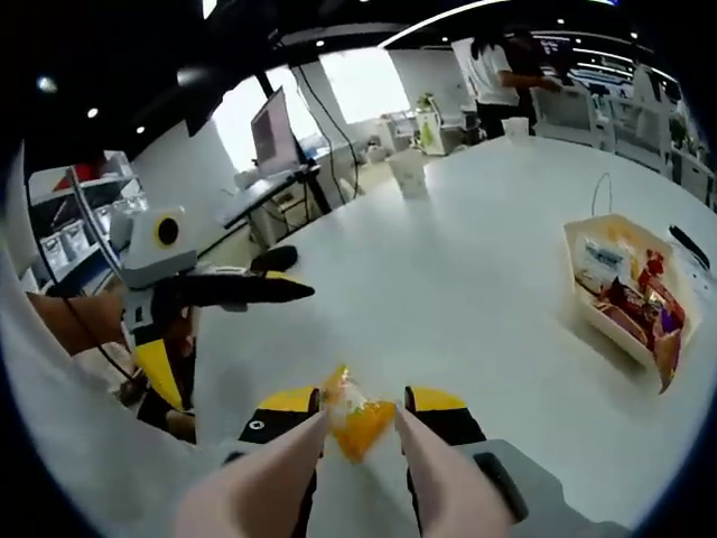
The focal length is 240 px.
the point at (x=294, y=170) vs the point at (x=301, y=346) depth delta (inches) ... 12.4
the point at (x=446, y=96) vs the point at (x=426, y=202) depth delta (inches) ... 142.6
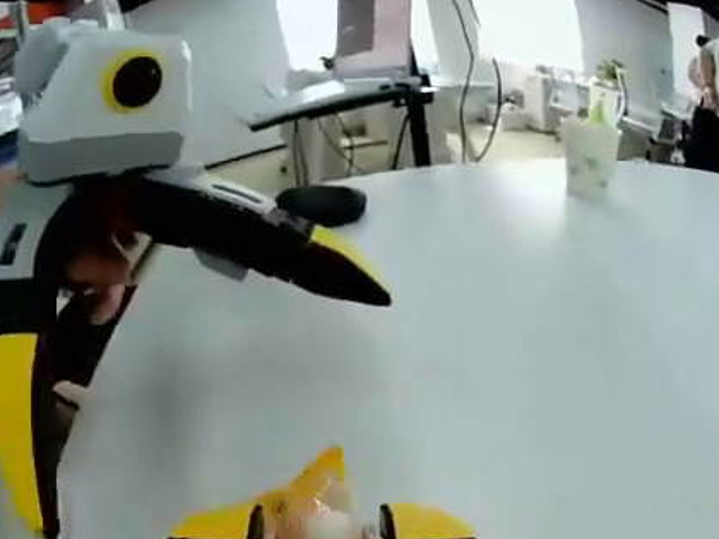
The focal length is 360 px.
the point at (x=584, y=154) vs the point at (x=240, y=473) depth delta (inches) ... 7.4
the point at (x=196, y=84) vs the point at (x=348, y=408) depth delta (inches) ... 128.9
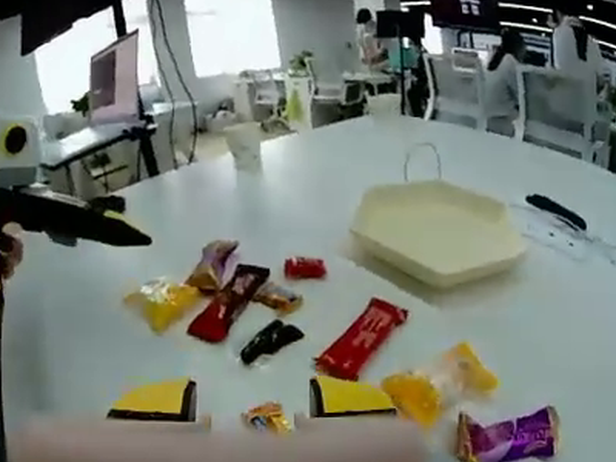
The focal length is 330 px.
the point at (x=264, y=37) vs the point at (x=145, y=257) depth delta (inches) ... 173.9
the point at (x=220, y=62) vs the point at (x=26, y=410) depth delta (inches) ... 170.9
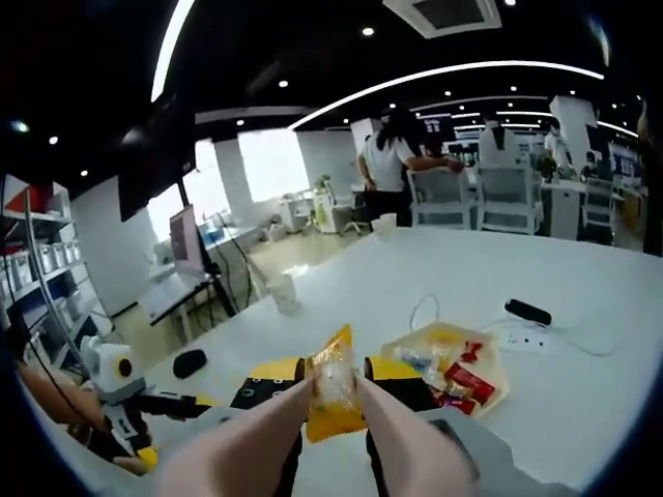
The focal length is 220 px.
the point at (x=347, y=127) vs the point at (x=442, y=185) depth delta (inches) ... 155.4
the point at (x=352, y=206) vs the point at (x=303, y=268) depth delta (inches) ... 32.7
